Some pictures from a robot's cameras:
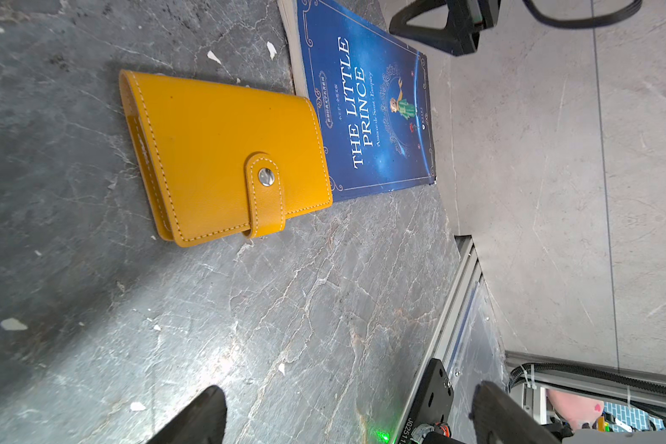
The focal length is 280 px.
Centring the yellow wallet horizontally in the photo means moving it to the right.
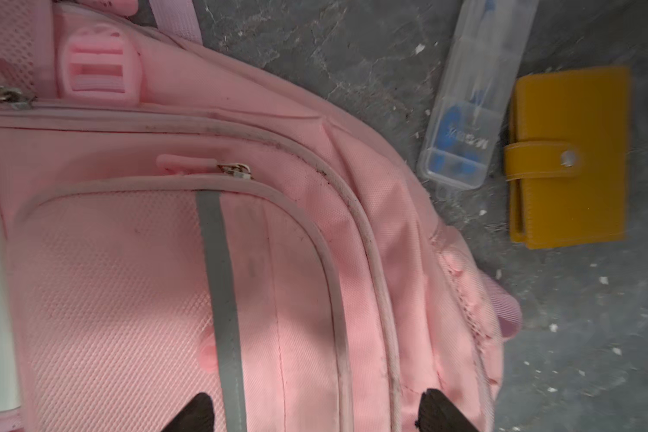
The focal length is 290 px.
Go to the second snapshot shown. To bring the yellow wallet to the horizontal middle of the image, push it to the left.
